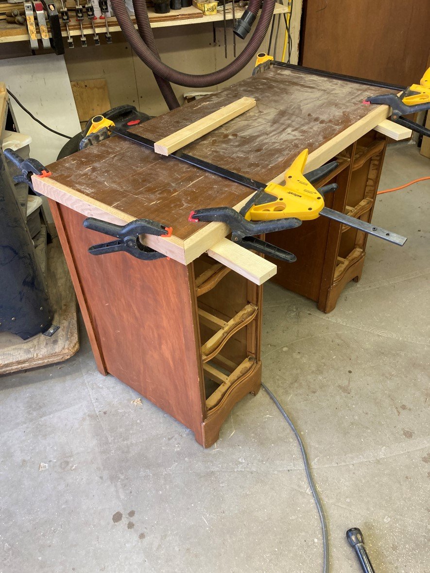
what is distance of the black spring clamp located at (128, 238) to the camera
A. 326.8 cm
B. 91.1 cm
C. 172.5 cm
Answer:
C. 172.5 cm
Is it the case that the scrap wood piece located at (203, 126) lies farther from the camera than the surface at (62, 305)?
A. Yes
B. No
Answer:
B. No
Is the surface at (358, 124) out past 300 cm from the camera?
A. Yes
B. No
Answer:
B. No
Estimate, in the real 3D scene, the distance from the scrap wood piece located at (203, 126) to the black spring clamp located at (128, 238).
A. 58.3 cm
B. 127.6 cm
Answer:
A. 58.3 cm
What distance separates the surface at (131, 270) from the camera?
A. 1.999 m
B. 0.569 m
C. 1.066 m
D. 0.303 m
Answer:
A. 1.999 m
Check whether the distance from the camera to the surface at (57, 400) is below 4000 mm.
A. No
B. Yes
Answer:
B. Yes
